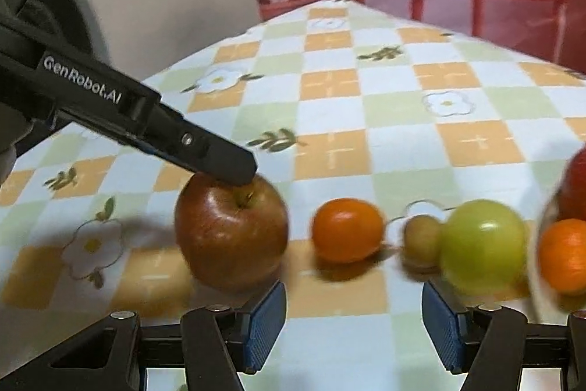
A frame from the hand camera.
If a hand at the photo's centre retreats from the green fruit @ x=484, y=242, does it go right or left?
Left.

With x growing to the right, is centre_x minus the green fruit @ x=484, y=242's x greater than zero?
No.

